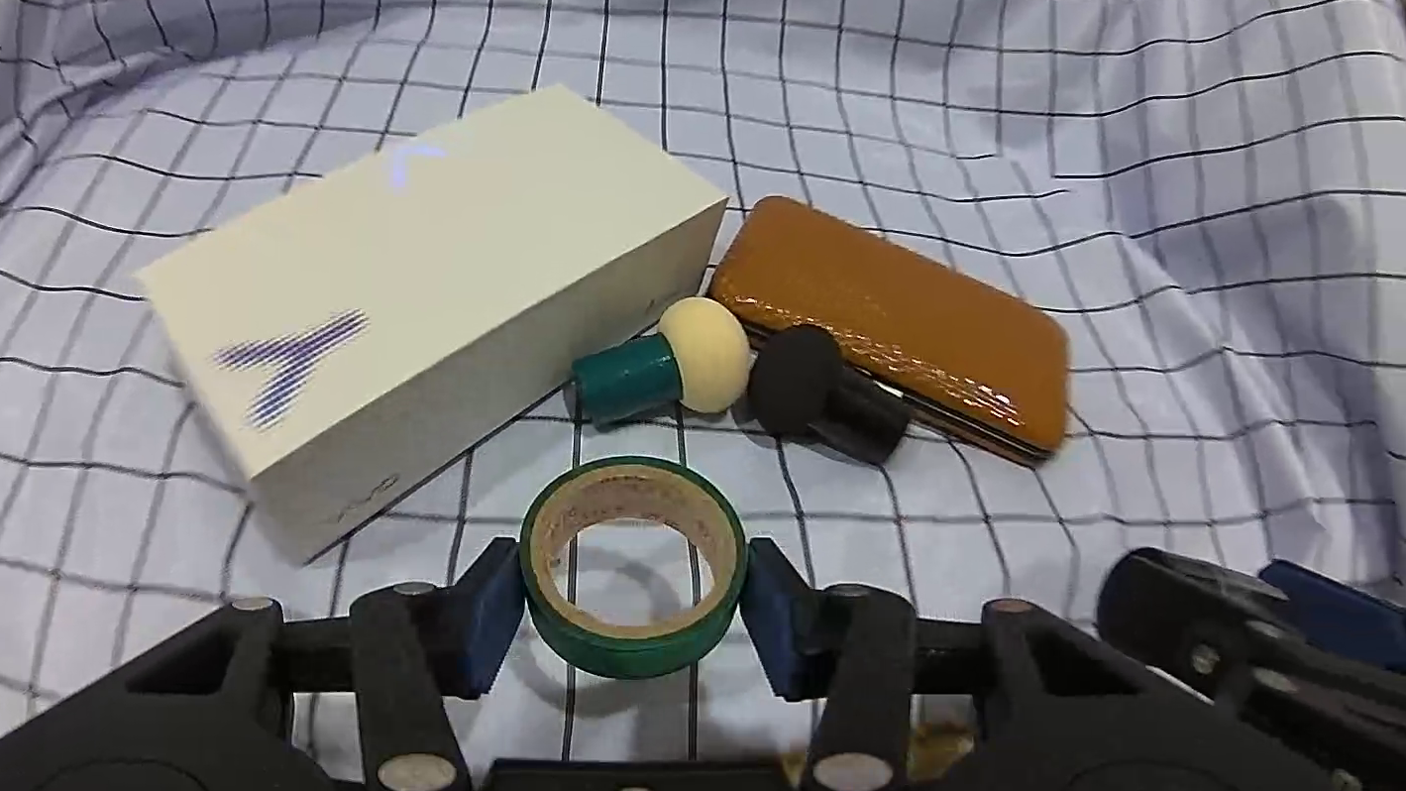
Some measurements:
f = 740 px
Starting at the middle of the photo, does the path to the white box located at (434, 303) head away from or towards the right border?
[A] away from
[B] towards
A
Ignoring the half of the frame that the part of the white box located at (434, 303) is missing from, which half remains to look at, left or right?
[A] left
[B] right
A
